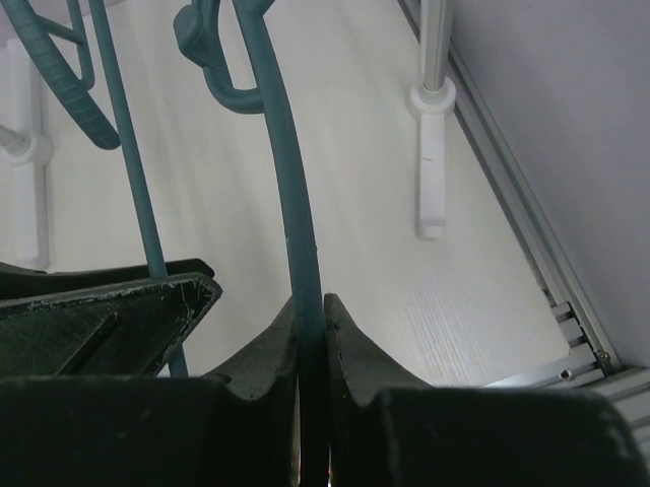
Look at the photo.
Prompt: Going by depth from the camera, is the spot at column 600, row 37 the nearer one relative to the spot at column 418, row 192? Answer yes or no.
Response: yes

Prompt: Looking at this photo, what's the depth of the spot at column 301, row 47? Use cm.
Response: 56.6 centimeters

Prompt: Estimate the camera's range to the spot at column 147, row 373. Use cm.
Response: 14.4 centimeters

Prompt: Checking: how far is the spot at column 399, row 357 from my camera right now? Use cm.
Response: 45.2 centimeters

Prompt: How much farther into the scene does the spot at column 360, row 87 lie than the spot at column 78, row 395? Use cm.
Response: 50.6 centimeters

